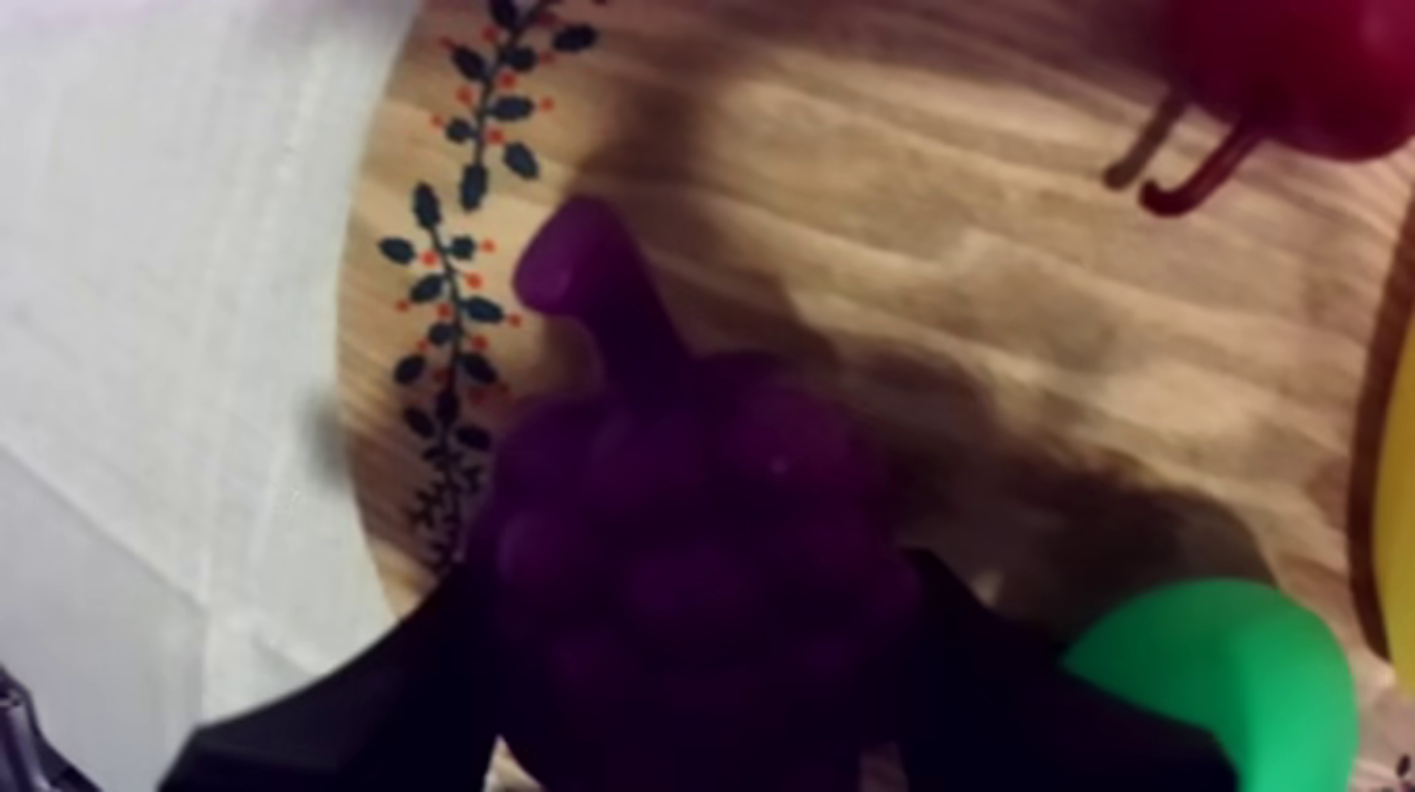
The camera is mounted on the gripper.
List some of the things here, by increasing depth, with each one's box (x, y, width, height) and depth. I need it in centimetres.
- red toy cherry: [1141, 0, 274, 217], 8.7 cm
- green plastic toy: [1065, 581, 295, 211], 10.0 cm
- round wooden board: [339, 0, 1076, 788], 14.0 cm
- white tablecloth: [0, 0, 417, 792], 18.3 cm

